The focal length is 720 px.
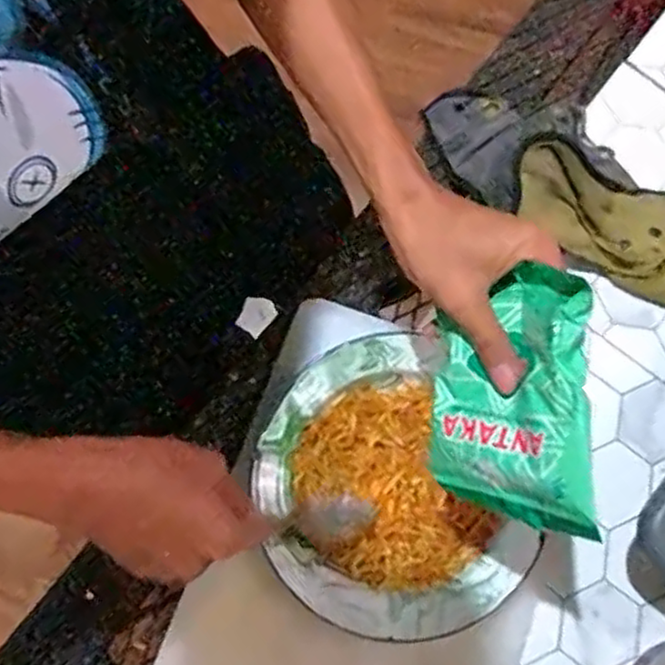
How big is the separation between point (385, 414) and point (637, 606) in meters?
0.241

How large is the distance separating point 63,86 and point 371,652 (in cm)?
43.5

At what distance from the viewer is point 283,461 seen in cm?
54.2

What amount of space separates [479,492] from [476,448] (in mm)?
32

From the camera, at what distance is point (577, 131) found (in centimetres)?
57.2

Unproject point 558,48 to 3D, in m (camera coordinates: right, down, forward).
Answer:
(0.212, -0.266, 0.660)

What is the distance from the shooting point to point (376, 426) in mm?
553

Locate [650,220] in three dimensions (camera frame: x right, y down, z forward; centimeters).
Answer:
(25.7, -9.0, 56.3)

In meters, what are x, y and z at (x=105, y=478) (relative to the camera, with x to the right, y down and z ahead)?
(-0.123, 0.080, 0.408)

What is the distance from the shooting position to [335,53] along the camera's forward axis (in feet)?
1.259

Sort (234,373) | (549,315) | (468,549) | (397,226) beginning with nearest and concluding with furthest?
(549,315) < (397,226) < (468,549) < (234,373)

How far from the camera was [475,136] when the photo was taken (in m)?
0.609

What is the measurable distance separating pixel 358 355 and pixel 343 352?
0.040 feet

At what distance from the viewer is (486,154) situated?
23.71 inches

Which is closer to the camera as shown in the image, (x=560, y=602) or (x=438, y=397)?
(x=438, y=397)

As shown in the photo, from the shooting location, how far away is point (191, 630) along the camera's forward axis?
0.558 m

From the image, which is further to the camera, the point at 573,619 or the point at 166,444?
the point at 573,619

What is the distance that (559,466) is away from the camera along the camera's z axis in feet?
1.164

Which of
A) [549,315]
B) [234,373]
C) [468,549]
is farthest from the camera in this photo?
[234,373]

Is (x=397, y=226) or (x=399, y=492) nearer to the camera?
(x=397, y=226)

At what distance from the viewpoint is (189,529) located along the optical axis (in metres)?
0.416

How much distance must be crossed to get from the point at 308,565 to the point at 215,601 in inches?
3.57

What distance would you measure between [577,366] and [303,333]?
0.282 meters
